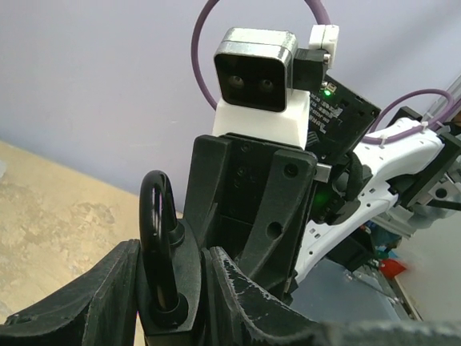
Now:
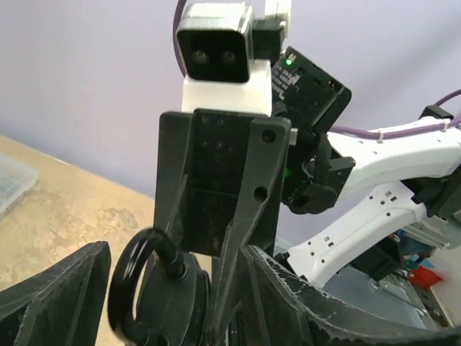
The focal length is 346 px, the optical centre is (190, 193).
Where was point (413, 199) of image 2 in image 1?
[389, 190]
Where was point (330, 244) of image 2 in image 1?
[316, 236]
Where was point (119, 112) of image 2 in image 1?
[93, 102]
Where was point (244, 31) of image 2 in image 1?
moved
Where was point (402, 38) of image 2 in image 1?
[378, 31]
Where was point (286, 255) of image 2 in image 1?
hidden
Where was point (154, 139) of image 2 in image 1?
[130, 131]
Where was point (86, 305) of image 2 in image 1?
on the gripper
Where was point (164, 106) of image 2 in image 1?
[140, 96]
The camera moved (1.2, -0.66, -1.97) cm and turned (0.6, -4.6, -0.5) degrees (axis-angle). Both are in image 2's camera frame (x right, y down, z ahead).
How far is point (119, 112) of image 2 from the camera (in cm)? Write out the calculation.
Same point in image 1: (93, 102)
Lens distortion: small
Corrected for the turn = (93, 102) rotated by (-0.6, 4.6, 0.5) degrees = (123, 107)
Disparity in y = 107 - 112 = -5 px, too small to triangulate
Depth ≈ 72.5 cm
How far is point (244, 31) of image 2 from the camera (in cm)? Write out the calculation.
Same point in image 1: it moved, so can't triangulate
Depth ≈ 19.0 cm
